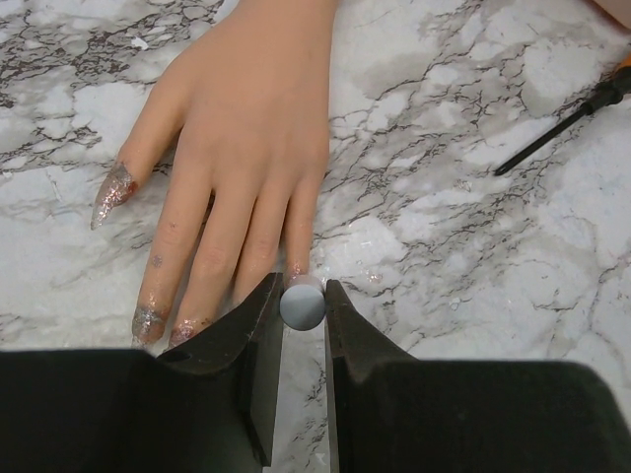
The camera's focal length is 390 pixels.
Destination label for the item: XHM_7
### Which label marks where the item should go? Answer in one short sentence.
The item should go to XHM_7.

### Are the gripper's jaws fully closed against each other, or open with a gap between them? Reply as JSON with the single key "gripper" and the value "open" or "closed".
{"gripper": "open"}

### Work out how far pixel (x=206, y=55) is from the camera's viewpoint. Reply in plain English.
The estimated depth of pixel (x=206, y=55) from the camera is 0.169 m.

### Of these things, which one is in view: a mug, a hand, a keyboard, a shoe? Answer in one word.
Hand

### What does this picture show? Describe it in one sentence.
A dark two-jawed gripper holds a small round grey-topped object near the fingertips of a mannequin-like hand with glittery nails, lying on a marble-patterned surface.

